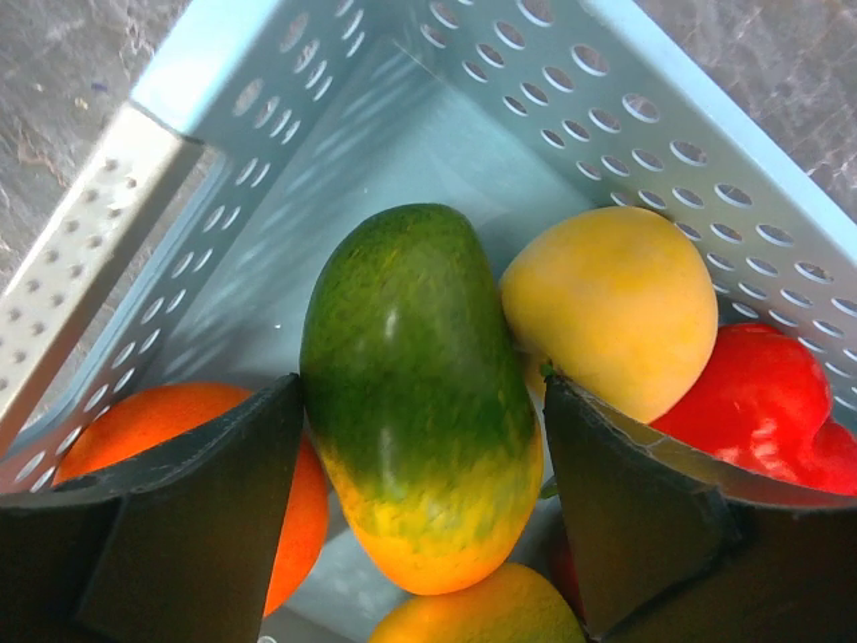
1. Which horizontal direction in the camera image points from the yellow fruit at [608, 295] toward the green-yellow oval fruit at [423, 421]: left or right?
Left
2. If someone pokes the left side of the yellow fruit at [608, 295] from the camera's perspective, does it slide farther or closer with respect to the green-yellow oval fruit at [423, 421]?
Farther
